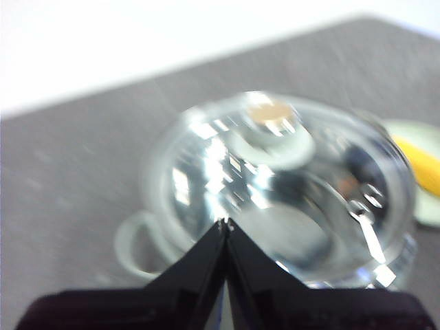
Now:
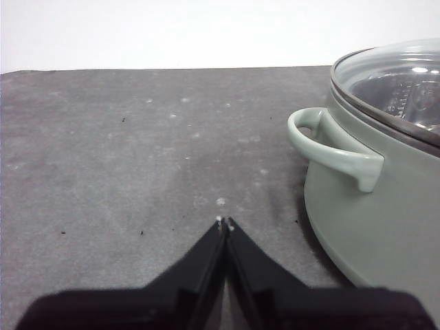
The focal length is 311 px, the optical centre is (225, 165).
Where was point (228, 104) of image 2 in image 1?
[91, 152]
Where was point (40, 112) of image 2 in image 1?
out of view
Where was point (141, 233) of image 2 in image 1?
out of view
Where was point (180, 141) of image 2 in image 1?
[50, 217]
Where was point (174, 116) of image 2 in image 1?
[37, 184]
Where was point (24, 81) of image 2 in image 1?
out of view
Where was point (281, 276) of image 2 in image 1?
on the gripper
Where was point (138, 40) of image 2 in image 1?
out of view
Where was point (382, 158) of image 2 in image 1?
hidden
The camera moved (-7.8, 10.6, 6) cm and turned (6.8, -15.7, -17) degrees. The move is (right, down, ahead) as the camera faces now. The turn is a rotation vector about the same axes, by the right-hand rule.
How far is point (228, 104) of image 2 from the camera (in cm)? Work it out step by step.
Match in image 1: (91, 152)
Lens distortion: small
Without the rotation = (91, 152) rotated by (-6.8, 15.7, 17) degrees = (186, 165)
Parallax in y = 165 - 104 = 61 px
Pixels from centre = 165 - 165 = 0 px
Depth = (focal length * move down - pixels from centre * move ahead) / parallax = (311 * 10.6 - 0 * 6) / 61 = (3296.6 - 0) / 61 = 3296.6 / 61 = 54.0 cm
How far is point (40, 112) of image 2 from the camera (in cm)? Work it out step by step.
Match in image 1: out of view, so can't triangulate
Depth by eye ~ 52.8 cm
